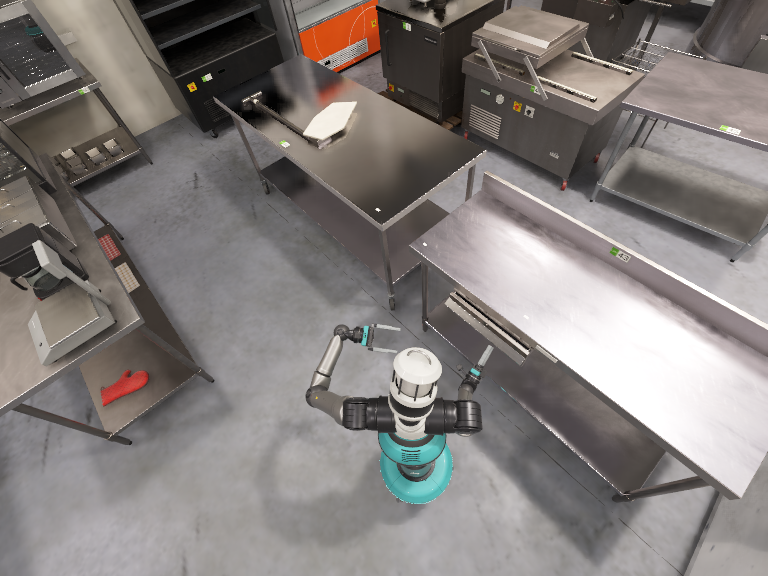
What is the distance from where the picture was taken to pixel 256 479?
7.237ft

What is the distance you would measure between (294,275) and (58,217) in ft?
4.92

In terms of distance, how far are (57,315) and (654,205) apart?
3878 millimetres

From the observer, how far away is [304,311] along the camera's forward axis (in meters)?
2.84

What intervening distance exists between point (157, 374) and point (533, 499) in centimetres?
241.5

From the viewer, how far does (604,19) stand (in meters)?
3.71

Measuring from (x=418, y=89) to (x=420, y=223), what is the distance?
62.61 inches

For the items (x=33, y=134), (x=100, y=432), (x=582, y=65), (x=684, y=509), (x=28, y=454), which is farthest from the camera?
(x=33, y=134)

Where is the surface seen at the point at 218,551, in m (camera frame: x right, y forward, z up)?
(-0.904, 2.021, -1.439)

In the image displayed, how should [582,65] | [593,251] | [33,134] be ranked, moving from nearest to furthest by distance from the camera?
[593,251], [582,65], [33,134]

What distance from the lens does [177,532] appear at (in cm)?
209.0

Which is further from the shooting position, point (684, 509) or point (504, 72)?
point (504, 72)

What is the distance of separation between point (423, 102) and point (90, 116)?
3647 mm

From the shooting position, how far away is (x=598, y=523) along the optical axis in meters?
1.93

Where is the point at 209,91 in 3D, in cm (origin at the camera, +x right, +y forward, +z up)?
(-183.9, 389.8, 207.1)

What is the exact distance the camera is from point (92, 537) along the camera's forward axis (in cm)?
211.6

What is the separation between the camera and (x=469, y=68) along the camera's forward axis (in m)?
3.23

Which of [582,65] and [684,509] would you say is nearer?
[684,509]

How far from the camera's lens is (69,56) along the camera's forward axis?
3231 millimetres

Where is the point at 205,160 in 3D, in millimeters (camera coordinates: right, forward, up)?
(-1958, 4058, 1399)

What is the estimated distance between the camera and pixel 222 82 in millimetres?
3931

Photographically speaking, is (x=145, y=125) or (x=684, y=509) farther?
(x=145, y=125)

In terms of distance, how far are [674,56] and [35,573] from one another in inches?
206.45
